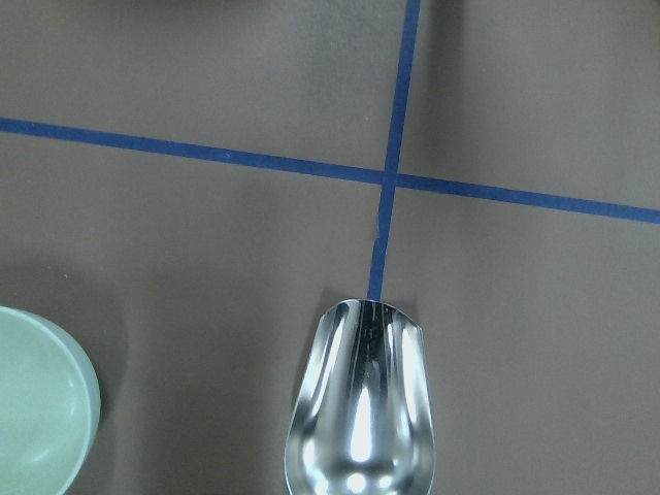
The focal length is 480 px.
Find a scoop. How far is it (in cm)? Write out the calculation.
Pixel: (361, 432)
Opposite edges: (298, 397), (428, 397)
Apparent size = 428 − 298 = 130 px
True size ≈ 9.0 cm
Distance from the camera = focal length × true size / apparent size = 480 × 9.0 / 130 = 33.2 cm
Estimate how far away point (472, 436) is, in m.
0.350
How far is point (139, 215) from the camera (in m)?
0.345
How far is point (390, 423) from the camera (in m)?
0.321
